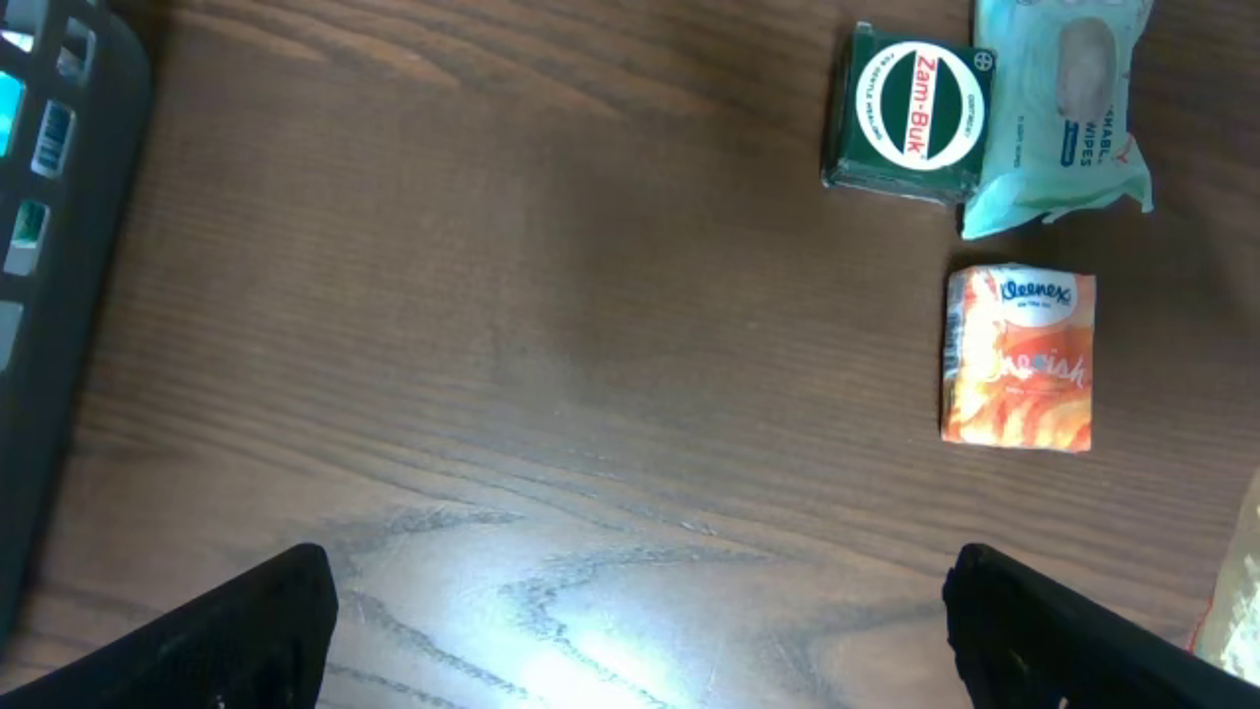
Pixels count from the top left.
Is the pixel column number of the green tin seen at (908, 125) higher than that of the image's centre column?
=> Yes.
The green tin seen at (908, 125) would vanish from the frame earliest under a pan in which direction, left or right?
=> Left.
